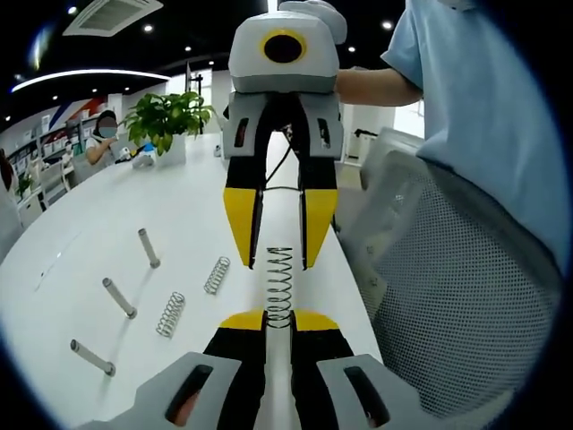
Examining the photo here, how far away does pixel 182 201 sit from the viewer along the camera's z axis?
384mm

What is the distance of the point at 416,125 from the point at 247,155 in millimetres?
4980

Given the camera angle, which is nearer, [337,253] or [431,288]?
[431,288]

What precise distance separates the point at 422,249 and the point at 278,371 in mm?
204

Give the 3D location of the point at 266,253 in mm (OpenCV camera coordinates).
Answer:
(-20, 44, 257)

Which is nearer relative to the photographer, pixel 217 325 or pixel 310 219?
pixel 310 219

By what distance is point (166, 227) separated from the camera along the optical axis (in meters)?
0.297

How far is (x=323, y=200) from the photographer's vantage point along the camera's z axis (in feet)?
0.351

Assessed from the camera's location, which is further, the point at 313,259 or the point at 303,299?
the point at 303,299

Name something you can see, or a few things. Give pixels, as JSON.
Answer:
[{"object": "held spring", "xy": [279, 285]}]

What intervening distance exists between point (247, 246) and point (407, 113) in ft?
16.338

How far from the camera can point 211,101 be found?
4258 millimetres

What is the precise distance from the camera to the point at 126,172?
0.636m

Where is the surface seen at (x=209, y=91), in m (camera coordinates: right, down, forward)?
(-2.003, -3.634, 4.092)

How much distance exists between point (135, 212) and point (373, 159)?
123.9cm

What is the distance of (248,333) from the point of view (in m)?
0.074

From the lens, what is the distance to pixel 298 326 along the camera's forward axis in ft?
0.266

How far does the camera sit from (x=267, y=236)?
0.292 m
